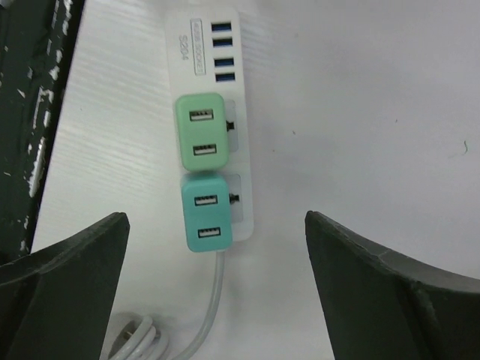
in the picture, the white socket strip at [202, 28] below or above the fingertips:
above
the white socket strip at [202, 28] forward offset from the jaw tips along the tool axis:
12.3 cm
